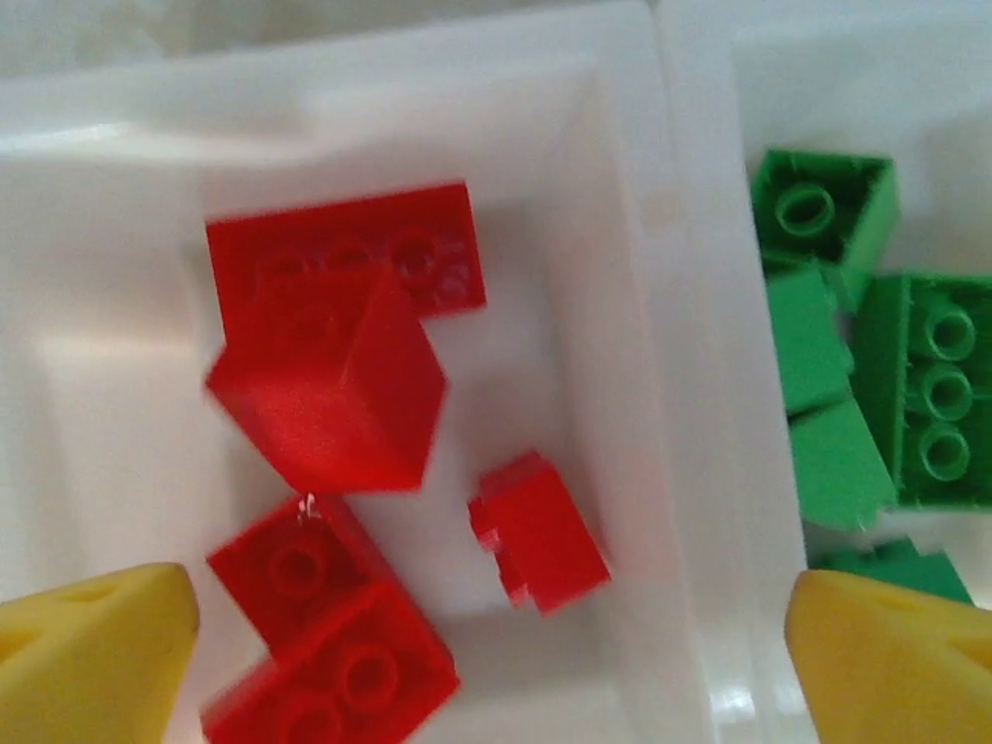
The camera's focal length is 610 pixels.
Suppose a toss meant for the red lego near [524, 515] hit the green brick near [814, 357] instead. Did it go wide to the left or right of the target, as seen by the camera?
right

Suppose the red lego near [524, 515] is rotated so it points at the green brick near [814, 357]. Does it then point left or right in the camera's view?
right

If a horizontal line sweeps down the photo from its top edge, which would it touch first, the green brick near [814, 357] or the red lego near [524, 515]?
the green brick

